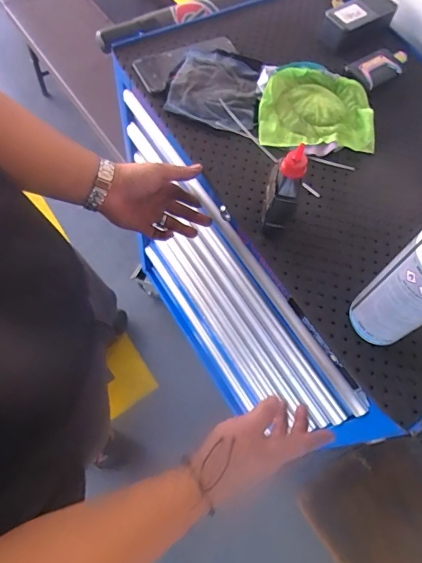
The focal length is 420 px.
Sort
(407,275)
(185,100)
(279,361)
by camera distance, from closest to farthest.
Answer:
(407,275)
(185,100)
(279,361)

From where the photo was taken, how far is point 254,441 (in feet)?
1.431

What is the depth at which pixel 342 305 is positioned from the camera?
0.513 metres

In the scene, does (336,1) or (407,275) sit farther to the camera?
(336,1)

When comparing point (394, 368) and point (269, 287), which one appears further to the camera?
point (269, 287)

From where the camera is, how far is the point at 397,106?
0.648 meters

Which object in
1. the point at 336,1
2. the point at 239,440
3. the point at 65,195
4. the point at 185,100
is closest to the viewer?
the point at 239,440

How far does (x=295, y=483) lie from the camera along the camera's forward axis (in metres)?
1.319

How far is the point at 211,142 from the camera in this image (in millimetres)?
604

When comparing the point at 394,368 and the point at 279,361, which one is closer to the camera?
the point at 394,368

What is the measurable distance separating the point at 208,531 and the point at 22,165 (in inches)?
46.55

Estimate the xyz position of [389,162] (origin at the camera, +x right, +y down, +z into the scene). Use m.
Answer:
(0.262, -0.175, 0.610)

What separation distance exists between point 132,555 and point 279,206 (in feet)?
1.194

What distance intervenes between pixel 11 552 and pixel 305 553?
1.138 metres

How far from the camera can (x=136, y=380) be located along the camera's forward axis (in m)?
1.417

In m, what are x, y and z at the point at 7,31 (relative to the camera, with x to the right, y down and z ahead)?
(-1.145, -1.404, 2.323)

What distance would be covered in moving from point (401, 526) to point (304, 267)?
114.3 cm

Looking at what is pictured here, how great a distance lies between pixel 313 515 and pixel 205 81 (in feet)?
4.026

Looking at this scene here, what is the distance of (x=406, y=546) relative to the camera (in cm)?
126.7

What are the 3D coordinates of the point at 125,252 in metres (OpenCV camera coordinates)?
(-0.322, -0.112, 1.603)

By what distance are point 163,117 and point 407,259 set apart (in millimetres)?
420

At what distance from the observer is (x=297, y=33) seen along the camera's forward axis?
29.68 inches

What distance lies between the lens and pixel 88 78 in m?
1.750
